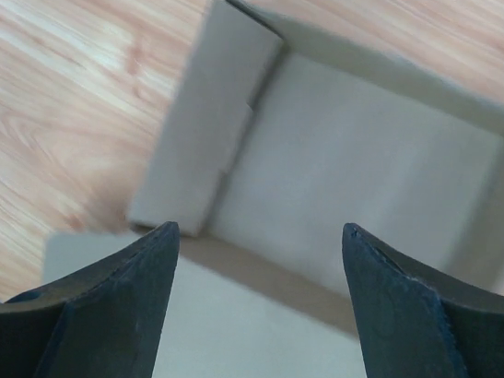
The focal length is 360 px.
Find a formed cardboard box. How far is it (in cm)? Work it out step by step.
Position in the image: (303, 132)
Edge pixels: (308, 278), (391, 56)
Span in pixels = √((391 − 308)² + (278 − 56)²) = 237 px
Actual span ≈ 19.3 cm
Distance from the camera = focal length × actual span ÷ span in pixels = 360 × 19.3 ÷ 237 = 29.3 cm
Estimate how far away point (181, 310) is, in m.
0.28
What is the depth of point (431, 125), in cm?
29.8
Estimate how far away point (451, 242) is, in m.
0.30
